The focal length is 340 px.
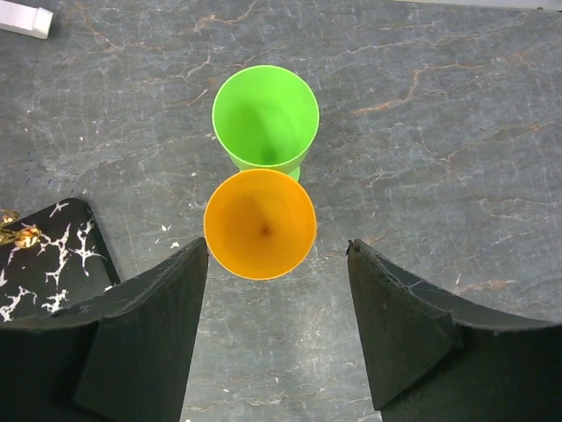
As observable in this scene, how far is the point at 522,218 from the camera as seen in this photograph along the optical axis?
42.4 centimetres

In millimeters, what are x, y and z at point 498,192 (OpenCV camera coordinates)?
(275, -24, 429)

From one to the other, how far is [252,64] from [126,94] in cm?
16.9

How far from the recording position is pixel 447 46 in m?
0.46

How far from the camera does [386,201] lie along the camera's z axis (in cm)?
42.6

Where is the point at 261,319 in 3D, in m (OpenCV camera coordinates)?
(-0.023, 0.127, 0.405)

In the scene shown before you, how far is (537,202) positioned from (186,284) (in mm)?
475

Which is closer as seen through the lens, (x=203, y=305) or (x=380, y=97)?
(x=203, y=305)

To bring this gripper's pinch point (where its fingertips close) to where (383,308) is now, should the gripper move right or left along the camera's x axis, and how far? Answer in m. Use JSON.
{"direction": "right", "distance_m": 0.032}

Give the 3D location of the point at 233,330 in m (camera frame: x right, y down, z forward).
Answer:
(-0.056, 0.139, 0.403)

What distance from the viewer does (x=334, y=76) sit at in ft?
1.47

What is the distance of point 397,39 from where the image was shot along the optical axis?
456 millimetres

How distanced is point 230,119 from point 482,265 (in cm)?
34.6

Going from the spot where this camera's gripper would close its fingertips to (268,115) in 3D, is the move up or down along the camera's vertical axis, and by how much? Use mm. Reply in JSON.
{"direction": "up", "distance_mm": 111}

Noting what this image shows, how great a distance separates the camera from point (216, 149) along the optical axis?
43.3cm

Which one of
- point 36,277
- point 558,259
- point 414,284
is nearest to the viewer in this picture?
point 414,284

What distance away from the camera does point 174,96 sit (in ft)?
1.45

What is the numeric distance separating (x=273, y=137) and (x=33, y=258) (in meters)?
0.31

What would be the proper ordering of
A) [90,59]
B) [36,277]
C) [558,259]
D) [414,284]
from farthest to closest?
[90,59], [558,259], [36,277], [414,284]

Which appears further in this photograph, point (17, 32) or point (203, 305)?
point (17, 32)

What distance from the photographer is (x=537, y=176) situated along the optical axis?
0.43 m

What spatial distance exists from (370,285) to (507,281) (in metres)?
0.39

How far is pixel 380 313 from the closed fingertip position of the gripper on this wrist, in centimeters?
5.8

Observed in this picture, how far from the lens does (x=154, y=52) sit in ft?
1.48

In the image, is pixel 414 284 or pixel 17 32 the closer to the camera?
pixel 414 284

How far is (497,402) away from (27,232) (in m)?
0.47

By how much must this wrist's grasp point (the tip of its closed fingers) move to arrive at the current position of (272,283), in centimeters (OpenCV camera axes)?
(-0.8, 6.8, 26.1)
